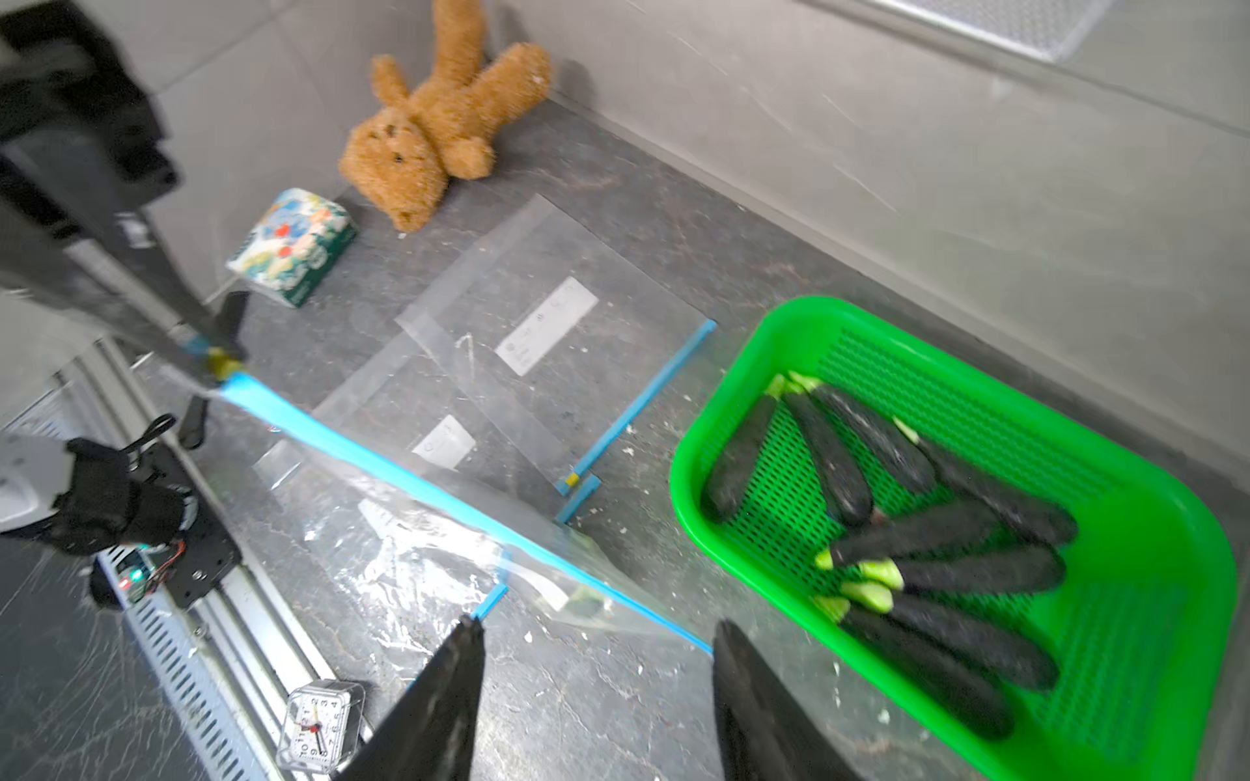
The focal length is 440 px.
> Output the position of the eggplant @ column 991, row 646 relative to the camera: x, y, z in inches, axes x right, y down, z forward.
(12.7, 7.7, 14.2)
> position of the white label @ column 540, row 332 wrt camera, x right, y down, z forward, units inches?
(-3.1, -2.8, 21.9)
